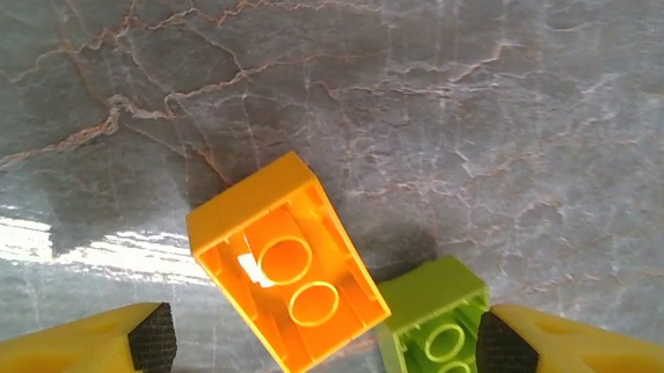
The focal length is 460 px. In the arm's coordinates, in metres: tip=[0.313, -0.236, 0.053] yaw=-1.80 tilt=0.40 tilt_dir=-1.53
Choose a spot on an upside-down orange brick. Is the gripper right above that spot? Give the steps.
Upside-down orange brick: pixel (285, 277)
Going straight down, the gripper lands at: (297, 277)
Offset right in the image ≈ -0.002 m
Offset up in the image ≈ 0.001 m
Image right, in the arm's axes = (cos(yaw), sin(yaw)) = (cos(-1.80), sin(-1.80)) = (-0.227, -0.974)
Image up, in the arm's axes = (-sin(yaw), cos(yaw)) = (0.974, -0.227)
Move = offset right × image right + offset up × image up = -0.002 × (-0.227, -0.974) + 0.001 × (0.974, -0.227) = (0.001, 0.002) m
Goal = tip + move = (0.313, -0.236) + (0.001, 0.002) = (0.314, -0.234) m
Length of the move = √(0.001² + 0.002²) = 0.002 m
Lined up (within 0.02 m)? 0.002 < 0.02, so yes
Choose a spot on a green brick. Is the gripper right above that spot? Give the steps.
Green brick: pixel (442, 352)
Going straight down, the gripper lands at: (297, 277)
Offset right in the image ≈ 0.045 m
Offset up in the image ≈ -0.039 m
Image right, in the arm's axes = (cos(yaw), sin(yaw)) = (cos(-1.80), sin(-1.80)) = (-0.227, -0.974)
Image up, in the arm's axes = (-sin(yaw), cos(yaw)) = (0.974, -0.227)
Move = offset right × image right + offset up × image up = 0.045 × (-0.227, -0.974) + (-0.039) × (0.974, -0.227) = (-0.048, -0.035) m
Goal = tip + move = (0.313, -0.236) + (-0.048, -0.035) = (0.265, -0.271) m
Length of the move = √((-0.048)² + (-0.035)²) = 0.059 m
Lined up (within 0.02 m)? 0.059 ≥ 0.02, so no
